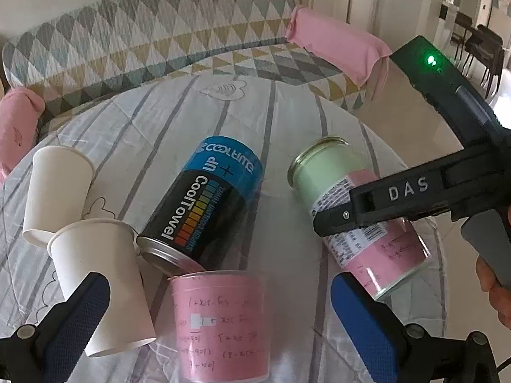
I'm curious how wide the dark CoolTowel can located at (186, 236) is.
Around 5.7 cm across.
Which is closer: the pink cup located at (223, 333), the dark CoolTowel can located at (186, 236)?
The pink cup, by the look of it.
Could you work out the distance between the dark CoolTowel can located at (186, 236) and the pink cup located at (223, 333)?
Best guess: 6.7 cm.
